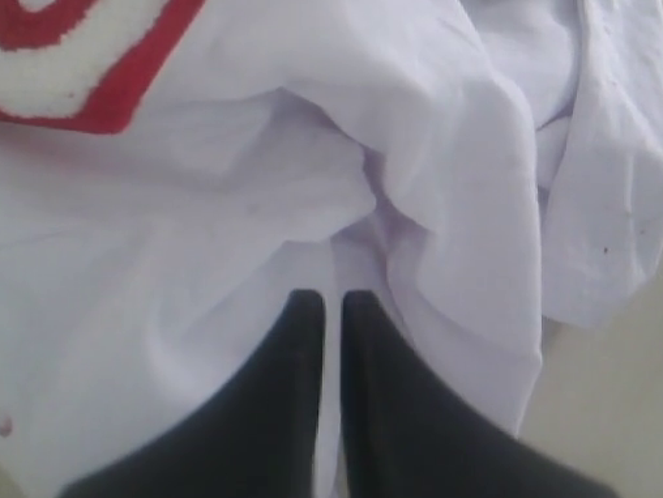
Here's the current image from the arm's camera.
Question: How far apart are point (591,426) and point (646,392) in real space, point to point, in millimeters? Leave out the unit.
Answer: 39

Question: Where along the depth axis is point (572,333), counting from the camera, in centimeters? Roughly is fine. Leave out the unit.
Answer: 30

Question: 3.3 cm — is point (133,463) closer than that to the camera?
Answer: no

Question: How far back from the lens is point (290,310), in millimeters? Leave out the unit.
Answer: 104

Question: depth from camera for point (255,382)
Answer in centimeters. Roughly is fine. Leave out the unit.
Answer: 8

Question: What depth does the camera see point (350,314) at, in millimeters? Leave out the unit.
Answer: 105

